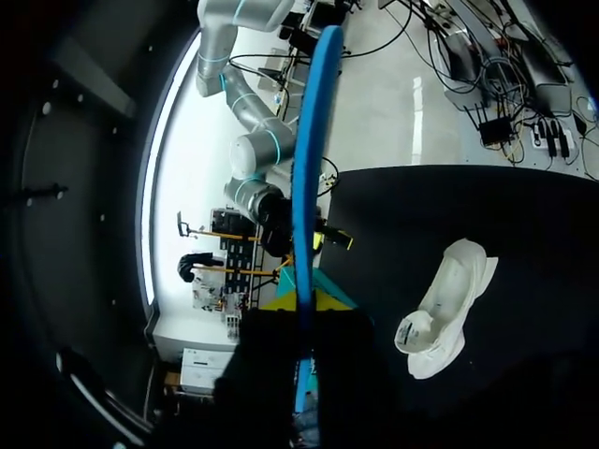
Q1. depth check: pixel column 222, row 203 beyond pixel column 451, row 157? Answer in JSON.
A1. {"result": true}

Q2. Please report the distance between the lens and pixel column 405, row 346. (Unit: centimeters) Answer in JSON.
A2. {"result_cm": 21}

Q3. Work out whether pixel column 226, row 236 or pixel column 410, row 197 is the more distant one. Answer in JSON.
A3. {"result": "pixel column 226, row 236"}

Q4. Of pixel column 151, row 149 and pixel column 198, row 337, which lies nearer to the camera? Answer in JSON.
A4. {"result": "pixel column 151, row 149"}

